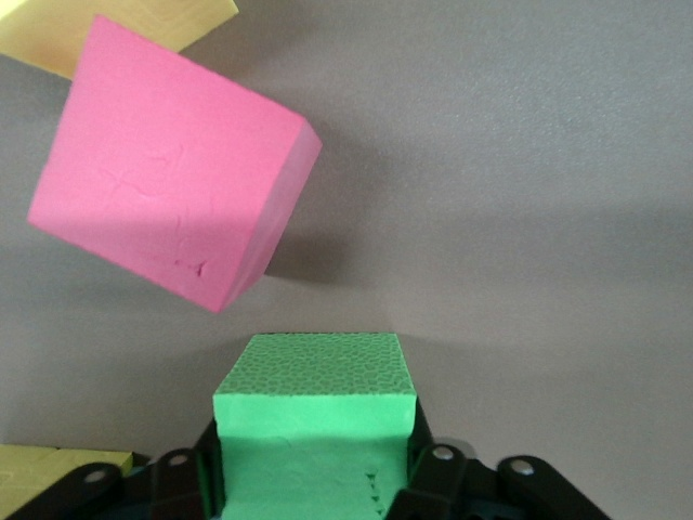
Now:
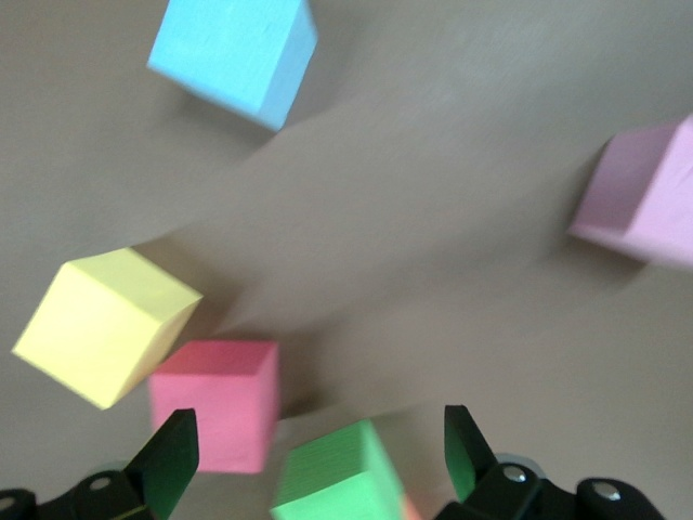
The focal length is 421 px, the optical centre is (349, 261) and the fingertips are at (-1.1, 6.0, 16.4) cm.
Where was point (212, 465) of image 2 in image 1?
[145, 264]
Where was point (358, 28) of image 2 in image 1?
out of view
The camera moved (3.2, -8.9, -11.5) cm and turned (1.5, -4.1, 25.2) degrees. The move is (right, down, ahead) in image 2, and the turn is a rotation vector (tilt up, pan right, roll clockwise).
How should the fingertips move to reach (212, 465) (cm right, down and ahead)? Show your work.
Match in image 1: (145, 264)
Lens distortion: small
Corrected for the turn = (145, 264) rotated by (-1.5, 4.1, -25.2) degrees = (202, 352)
Disparity in y = 352 - 465 = -113 px
Pixels from centre = 352 - 261 = 91 px
Depth = (focal length × move down - pixels from centre × move ahead) / disparity = (421 × (-8.9) - 91 × (-11.5)) / (-113) = (-3746.9 - (-1046.5)) / (-113) = -2700.4 / (-113) = 23.9 cm
Right of the camera = (x - centre x) × depth / focal length = (212 - 349) × 23.9 / 421 = -7.8 cm
Down from the camera = (y - centre y) × depth / focal length = (465 - 261) × 23.9 / 421 = 11.6 cm
Offset = (right, down, depth) - fingertips = (-7.8, 11.6, 23.9) - (-1.1, 6.0, 16.4) = (-6.7, 5.6, 7.5) cm
Would closing now pinch that exact spot? no
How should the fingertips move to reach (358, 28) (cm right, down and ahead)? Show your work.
Match in image 1: out of view, so can't triangulate
Depth by eye ≈ 25.7 cm
Right of the camera ≈ 0.6 cm
Down from the camera ≈ -14.4 cm
Offset = (right, down, depth) - fingertips = (0.6, -14.4, 25.7) - (-1.1, 6.0, 16.4) = (1.7, -20.4, 9.3) cm
Would closing now pinch that exact spot? no
